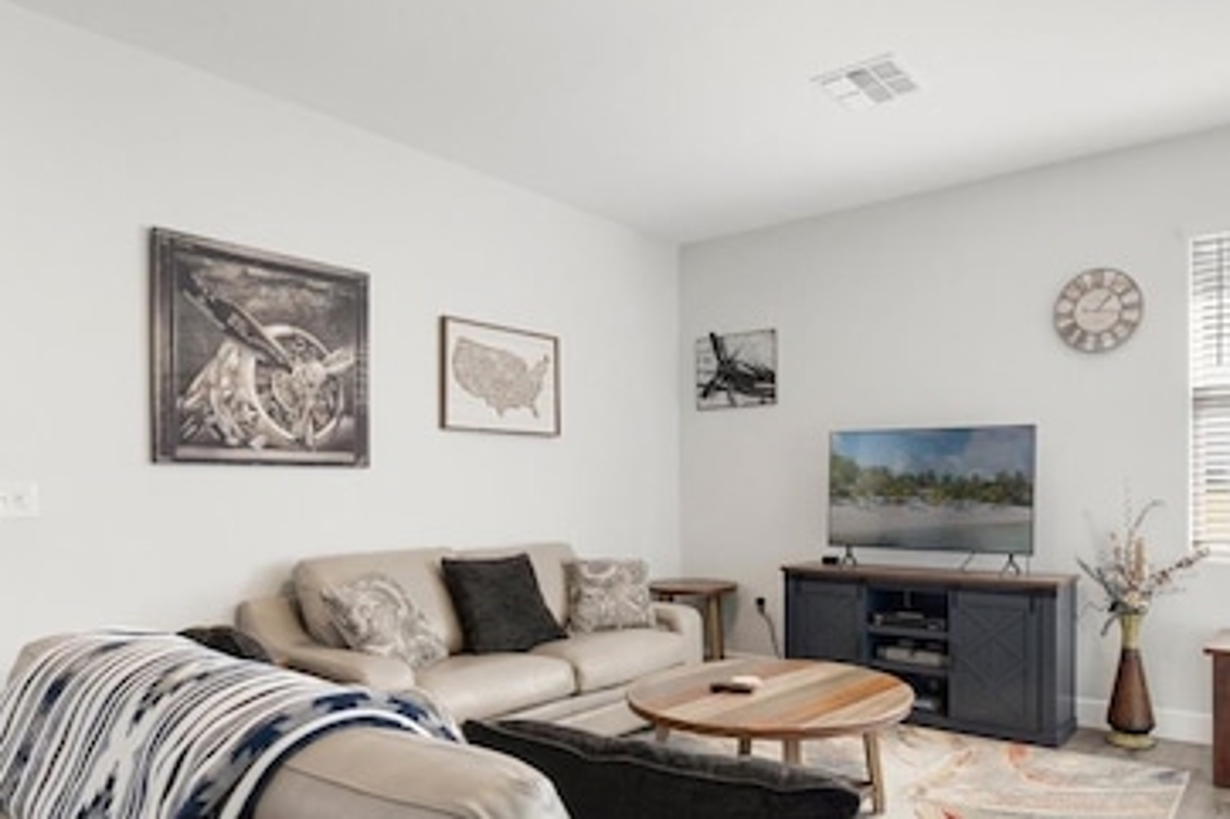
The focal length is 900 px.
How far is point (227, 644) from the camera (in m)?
2.744
